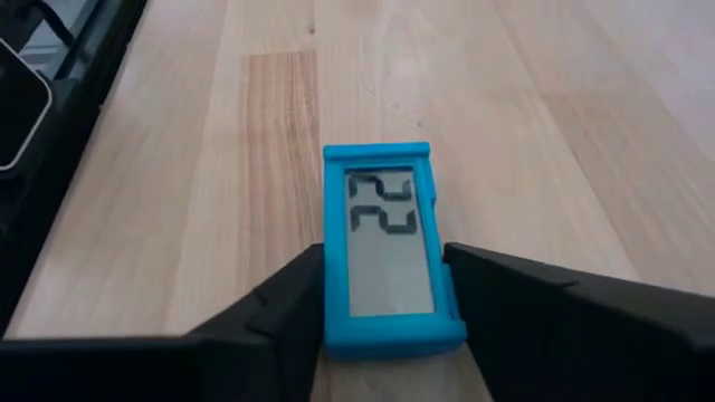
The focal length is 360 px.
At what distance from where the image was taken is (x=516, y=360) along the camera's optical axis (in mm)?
68

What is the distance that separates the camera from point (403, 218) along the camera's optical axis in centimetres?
10.4

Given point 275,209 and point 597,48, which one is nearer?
point 275,209

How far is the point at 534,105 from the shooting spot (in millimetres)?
131

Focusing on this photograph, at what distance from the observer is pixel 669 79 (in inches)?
5.40

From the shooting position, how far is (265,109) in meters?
0.132

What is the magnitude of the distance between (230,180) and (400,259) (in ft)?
0.196

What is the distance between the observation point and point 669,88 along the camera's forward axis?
0.442 ft

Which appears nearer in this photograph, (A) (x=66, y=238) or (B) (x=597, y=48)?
(A) (x=66, y=238)

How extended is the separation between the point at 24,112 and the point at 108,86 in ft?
0.096

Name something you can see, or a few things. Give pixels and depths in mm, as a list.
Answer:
- flat teal rectangle [383,246]: 100 mm

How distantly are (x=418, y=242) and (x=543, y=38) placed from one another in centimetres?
11.2

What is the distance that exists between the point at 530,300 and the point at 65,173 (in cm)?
14.4

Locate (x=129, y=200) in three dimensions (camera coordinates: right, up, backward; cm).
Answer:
(-7.1, 0.0, -11.4)

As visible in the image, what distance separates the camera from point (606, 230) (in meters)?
0.105

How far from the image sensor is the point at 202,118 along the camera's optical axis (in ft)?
0.428

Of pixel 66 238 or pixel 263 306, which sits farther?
pixel 66 238

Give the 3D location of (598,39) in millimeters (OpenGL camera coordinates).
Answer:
(101, 67, -150)
